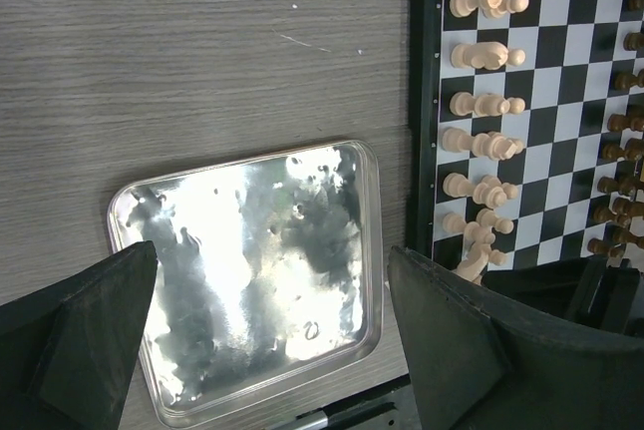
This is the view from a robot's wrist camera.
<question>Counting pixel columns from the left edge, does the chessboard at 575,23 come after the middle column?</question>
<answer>yes</answer>
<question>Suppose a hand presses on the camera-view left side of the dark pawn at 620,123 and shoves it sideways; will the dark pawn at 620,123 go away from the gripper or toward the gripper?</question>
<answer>away from the gripper</answer>
